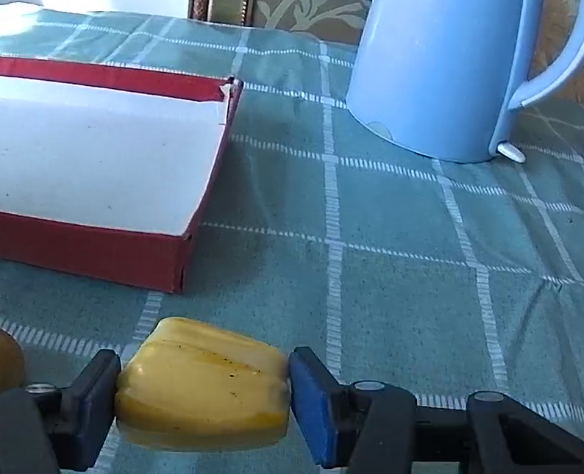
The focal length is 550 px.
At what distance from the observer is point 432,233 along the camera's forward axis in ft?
1.15

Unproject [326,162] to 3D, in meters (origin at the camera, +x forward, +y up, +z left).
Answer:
(0.399, 0.054, -0.026)

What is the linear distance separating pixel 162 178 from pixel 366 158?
161 millimetres

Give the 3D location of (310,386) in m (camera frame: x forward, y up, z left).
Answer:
(0.116, -0.032, -0.004)

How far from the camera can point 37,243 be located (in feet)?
0.79

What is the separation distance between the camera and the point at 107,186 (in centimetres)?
31.9

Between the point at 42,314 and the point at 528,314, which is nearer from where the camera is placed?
the point at 42,314

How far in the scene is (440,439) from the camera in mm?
90

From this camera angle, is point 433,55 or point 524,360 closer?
point 524,360

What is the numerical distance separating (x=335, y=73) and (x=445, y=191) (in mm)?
209

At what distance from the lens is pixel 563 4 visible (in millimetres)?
691

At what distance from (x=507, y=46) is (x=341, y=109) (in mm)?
159

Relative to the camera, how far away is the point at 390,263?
1.036 ft

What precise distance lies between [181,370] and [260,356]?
0.02 metres

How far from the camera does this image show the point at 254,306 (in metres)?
0.27

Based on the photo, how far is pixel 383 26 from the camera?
43.0 centimetres

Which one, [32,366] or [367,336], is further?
[367,336]

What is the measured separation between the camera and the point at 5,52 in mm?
463

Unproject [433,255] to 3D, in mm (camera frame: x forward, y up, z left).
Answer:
(332, -11, -88)

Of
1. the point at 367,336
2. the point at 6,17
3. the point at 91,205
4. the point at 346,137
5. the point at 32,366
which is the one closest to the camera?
the point at 32,366

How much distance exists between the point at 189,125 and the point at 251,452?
0.835ft

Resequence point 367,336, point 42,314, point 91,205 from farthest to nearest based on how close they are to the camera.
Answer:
point 91,205
point 367,336
point 42,314

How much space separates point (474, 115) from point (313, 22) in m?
0.34
